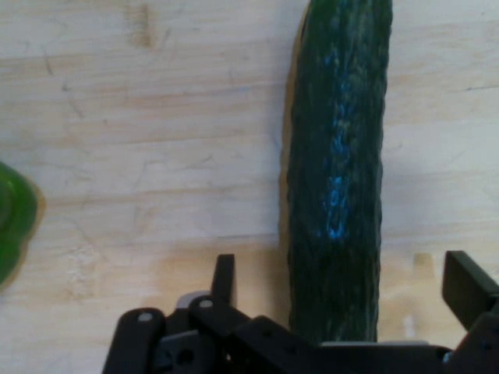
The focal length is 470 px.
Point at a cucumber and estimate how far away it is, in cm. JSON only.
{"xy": [335, 171], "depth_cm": 18.9}
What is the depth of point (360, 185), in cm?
18.9
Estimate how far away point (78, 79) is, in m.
0.240
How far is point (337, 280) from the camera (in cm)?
18.5
